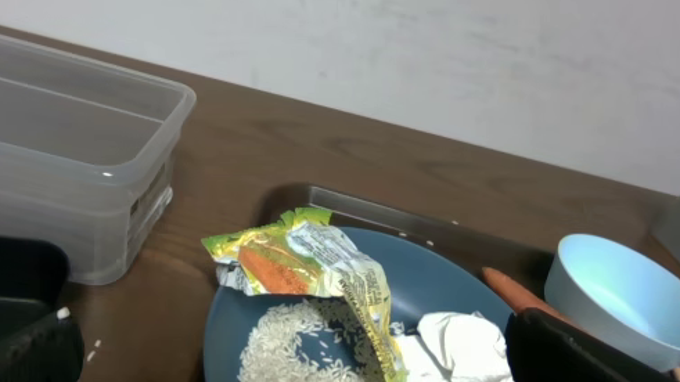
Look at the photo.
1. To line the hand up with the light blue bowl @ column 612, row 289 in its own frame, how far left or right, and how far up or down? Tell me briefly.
You'd move 27.6 cm to the right and 19.0 cm down.
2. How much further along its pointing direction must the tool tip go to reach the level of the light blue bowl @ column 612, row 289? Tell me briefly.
I'd say 23.7 cm.
